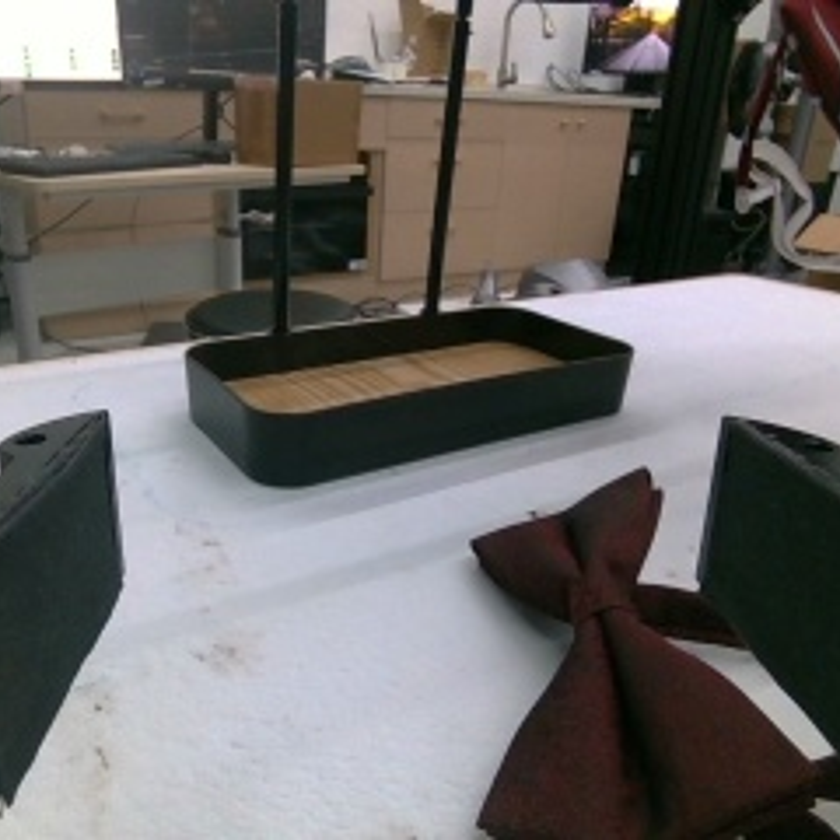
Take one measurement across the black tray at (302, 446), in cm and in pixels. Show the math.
Actual size ≈ 20.2 cm
Opposite edges: (195, 421), (629, 366)
Size in pixels = √((629 - 195)² + (421 - 366)²) = 437 px
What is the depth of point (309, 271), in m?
2.810
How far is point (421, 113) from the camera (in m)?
2.708
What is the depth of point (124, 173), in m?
1.467
